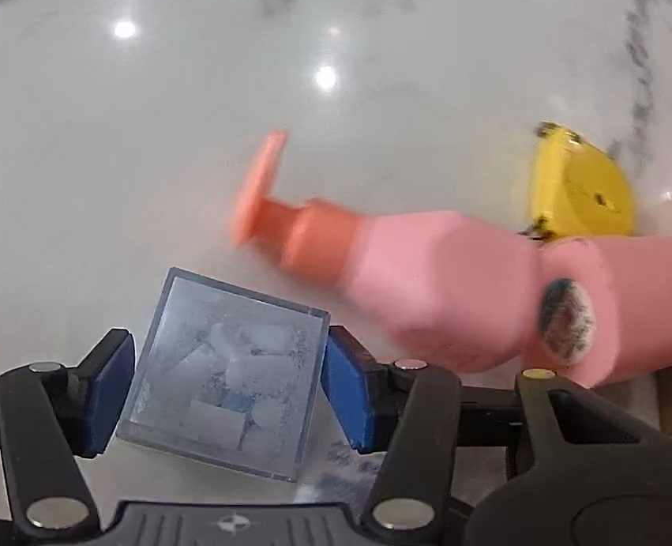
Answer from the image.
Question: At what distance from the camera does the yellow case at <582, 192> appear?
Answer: 9.3 in

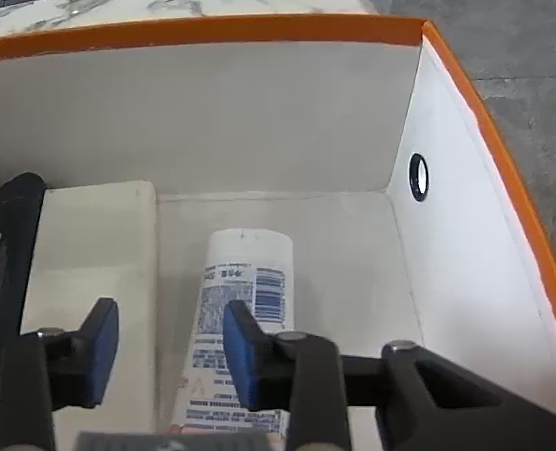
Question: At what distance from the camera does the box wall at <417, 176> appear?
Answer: 9.8 in

